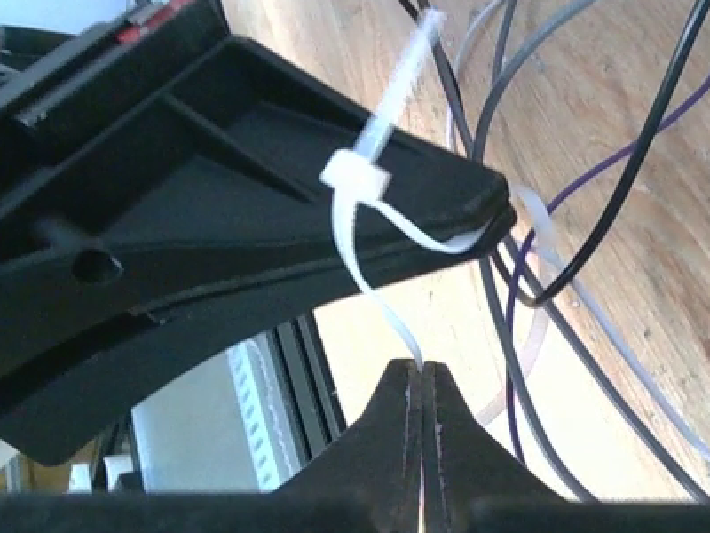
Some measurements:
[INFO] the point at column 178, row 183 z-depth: 16.9cm
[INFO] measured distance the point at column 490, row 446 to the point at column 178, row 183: 10.6cm
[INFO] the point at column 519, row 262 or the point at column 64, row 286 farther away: the point at column 519, row 262
